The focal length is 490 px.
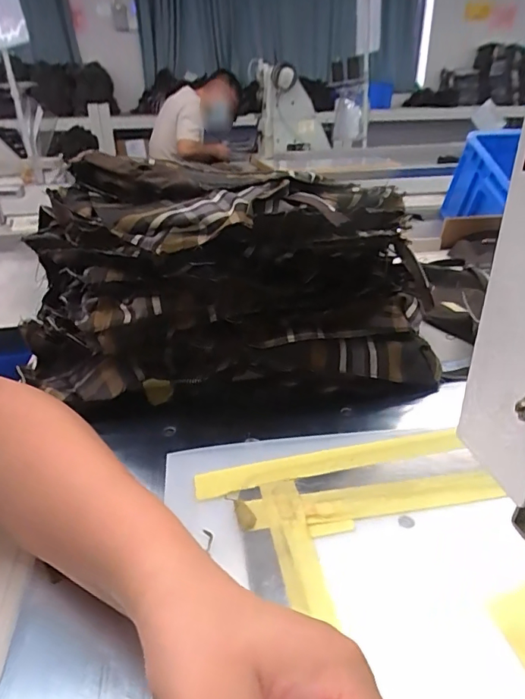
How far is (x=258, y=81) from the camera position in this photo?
254.9 cm

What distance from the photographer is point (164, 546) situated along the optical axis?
210 millimetres

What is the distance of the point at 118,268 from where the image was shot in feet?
1.32

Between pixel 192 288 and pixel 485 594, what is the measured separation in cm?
27.8

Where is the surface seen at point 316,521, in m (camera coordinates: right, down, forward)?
(0.034, 0.108, 0.304)

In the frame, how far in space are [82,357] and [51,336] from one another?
1.33 inches

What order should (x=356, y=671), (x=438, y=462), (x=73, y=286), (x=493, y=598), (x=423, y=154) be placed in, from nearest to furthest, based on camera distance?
1. (x=356, y=671)
2. (x=493, y=598)
3. (x=438, y=462)
4. (x=73, y=286)
5. (x=423, y=154)

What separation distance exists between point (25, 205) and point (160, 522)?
3.585ft

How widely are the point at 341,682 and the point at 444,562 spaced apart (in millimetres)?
147

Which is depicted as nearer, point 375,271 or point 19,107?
point 375,271

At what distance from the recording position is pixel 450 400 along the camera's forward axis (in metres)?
0.42

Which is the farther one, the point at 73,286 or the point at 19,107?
the point at 19,107

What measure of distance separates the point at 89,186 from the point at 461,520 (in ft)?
1.36

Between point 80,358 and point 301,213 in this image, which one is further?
point 80,358

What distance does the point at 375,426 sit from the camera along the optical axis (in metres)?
0.39

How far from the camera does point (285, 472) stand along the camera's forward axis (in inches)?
13.44

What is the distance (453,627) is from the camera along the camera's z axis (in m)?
0.25

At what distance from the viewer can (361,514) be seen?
1.019 ft

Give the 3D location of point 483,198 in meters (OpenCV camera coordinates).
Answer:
(0.494, -0.338, 1.087)

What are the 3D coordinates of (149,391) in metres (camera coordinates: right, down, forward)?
(-0.103, 0.038, 0.442)

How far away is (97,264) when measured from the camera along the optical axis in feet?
1.34

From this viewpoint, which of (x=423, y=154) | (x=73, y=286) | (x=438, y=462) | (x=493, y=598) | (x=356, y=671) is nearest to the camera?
(x=356, y=671)

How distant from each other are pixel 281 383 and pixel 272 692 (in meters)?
0.32
